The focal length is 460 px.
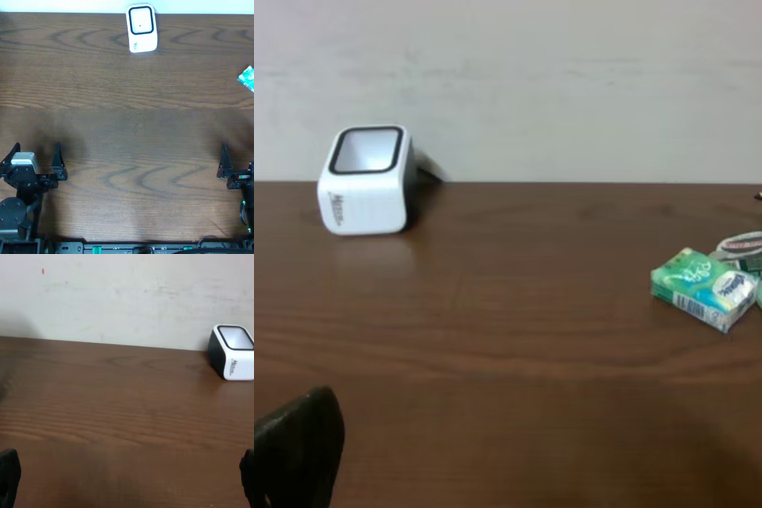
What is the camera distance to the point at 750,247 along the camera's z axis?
383mm

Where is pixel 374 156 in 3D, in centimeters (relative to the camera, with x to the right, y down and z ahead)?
(-13.9, -10.4, 50.5)

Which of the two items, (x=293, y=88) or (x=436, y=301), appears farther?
(x=293, y=88)

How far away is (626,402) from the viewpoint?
0.296m

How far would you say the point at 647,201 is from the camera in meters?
0.543

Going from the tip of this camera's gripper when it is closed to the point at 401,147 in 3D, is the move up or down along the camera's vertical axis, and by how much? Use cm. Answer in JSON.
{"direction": "up", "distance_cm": 14.9}

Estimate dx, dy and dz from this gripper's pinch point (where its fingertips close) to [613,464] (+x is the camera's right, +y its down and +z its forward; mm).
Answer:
(50, 88, 166)

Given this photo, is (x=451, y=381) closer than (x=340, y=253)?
Yes

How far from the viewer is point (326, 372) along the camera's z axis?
13.65 inches

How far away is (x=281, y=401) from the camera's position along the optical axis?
1.070ft

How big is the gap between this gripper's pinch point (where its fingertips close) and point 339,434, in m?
0.046

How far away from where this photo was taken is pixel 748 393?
29.1 cm

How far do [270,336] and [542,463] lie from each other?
0.244m

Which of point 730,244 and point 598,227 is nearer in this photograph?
point 730,244

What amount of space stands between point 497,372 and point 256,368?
176mm

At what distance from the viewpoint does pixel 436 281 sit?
43.2cm

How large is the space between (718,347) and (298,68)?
1.801 ft

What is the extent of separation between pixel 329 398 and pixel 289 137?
0.601m

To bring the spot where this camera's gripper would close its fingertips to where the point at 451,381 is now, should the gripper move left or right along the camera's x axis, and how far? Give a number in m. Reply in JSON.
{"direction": "left", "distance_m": 0.049}

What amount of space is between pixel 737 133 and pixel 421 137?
1.289 feet

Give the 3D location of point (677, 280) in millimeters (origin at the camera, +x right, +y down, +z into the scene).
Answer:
(141, 22, 366)

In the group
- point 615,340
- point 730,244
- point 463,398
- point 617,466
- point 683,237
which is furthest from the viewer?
point 683,237

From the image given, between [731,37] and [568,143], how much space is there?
0.219 m

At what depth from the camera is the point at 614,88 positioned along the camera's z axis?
522mm

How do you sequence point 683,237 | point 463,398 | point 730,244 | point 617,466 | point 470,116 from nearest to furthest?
point 617,466 < point 463,398 < point 730,244 < point 683,237 < point 470,116

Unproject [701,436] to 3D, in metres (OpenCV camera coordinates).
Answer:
(0.119, 0.112, 0.268)

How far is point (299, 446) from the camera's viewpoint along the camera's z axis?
84 mm
